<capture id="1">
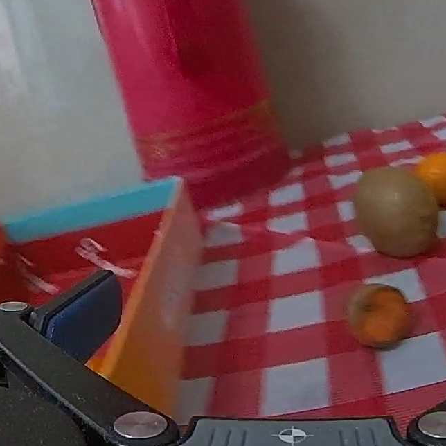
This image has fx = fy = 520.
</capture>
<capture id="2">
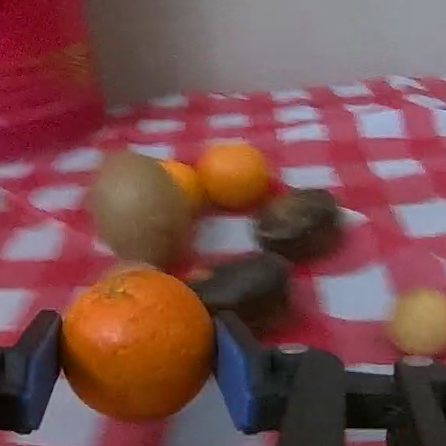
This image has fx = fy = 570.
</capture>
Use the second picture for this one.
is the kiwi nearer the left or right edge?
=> Left.
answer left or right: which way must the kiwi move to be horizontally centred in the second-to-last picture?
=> Left.
